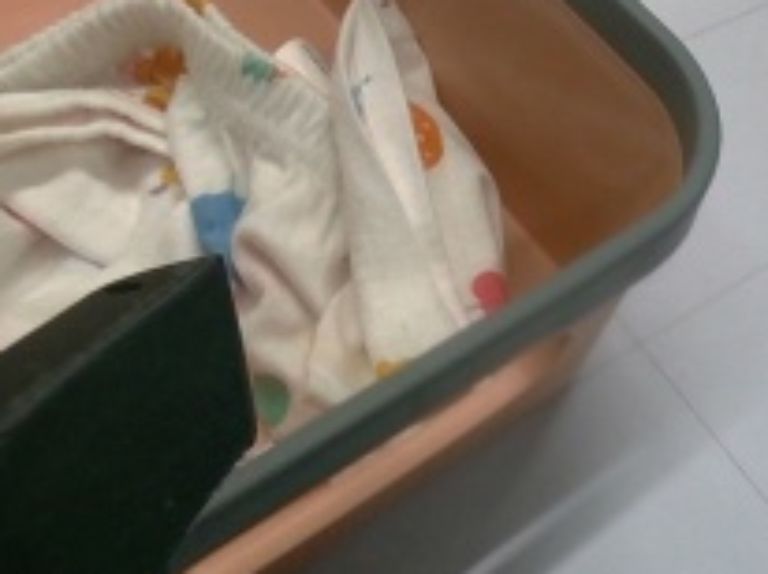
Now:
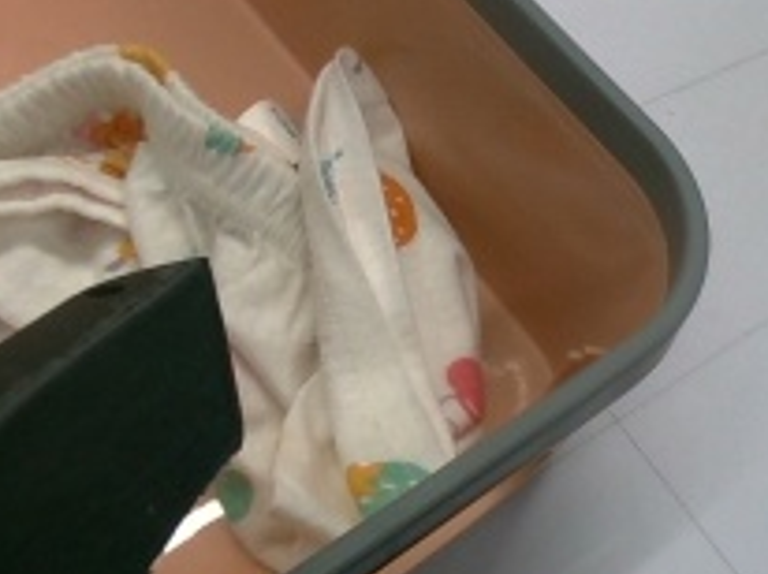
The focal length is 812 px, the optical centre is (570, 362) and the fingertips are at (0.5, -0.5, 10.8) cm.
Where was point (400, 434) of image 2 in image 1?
[427, 335]
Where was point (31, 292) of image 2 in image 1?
[83, 213]
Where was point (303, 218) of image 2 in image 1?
[335, 140]
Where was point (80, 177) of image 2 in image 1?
[125, 106]
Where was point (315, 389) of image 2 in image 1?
[346, 297]
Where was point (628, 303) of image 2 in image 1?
[640, 207]
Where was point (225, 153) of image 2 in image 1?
[260, 79]
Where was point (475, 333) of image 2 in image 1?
[499, 250]
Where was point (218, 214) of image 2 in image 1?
[254, 139]
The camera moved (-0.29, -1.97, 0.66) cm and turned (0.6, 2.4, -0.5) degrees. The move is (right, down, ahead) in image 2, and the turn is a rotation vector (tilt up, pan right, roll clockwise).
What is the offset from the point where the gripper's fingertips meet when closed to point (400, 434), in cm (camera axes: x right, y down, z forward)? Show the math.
Match in image 1: (427, 335)
Lens distortion: small
With the camera's turn undone = (427, 335) rotated by (-0.6, -2.4, 0.5) degrees = (392, 342)
Parallax in y = 342 - 434 = -92 px
Pixels from centre = 342 - 362 = -20 px
Depth = (focal length × move down - pixels from centre × move ahead) / parallax = (812 × (-1.97) - (-20) × 0.66) / (-92) = (-1599.64 - (-13.2)) / (-92) = -1586.44 / (-92) = 17.2 cm
Right of the camera = (x - centre x) × depth / focal length = (400 - 570) × 17.2 / 812 = -3.6 cm
Down from the camera = (y - centre y) × depth / focal length = (434 - 362) × 17.2 / 812 = 1.5 cm
Offset = (right, down, depth) - fingertips = (-3.6, 1.5, 17.2) - (0.5, -0.5, 10.8) = (-4.1, 2.0, 6.4) cm
If I closed now, would that point be between the fingertips? no
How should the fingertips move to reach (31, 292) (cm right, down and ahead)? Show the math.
Match in image 1: (83, 213)
Lens distortion: small
With the camera's turn undone = (83, 213) rotated by (-0.6, -2.4, 0.5) degrees = (38, 213)
Parallax in y = 213 - 292 = -79 px
Pixels from centre = 213 - 362 = -149 px
Depth = (focal length × move down - pixels from centre × move ahead) / parallax = (812 × (-1.97) - (-149) × 0.66) / (-79) = (-1599.64 - (-98.34)) / (-79) = -1501.3 / (-79) = 19.0 cm
Right of the camera = (x - centre x) × depth / focal length = (31 - 570) × 19.0 / 812 = -12.6 cm
Down from the camera = (y - centre y) × depth / focal length = (292 - 362) × 19.0 / 812 = -1.6 cm
Offset = (right, down, depth) - fingertips = (-12.6, -1.6, 19.0) - (0.5, -0.5, 10.8) = (-13.1, -1.1, 8.2) cm
If I closed now, would that point be between the fingertips? no
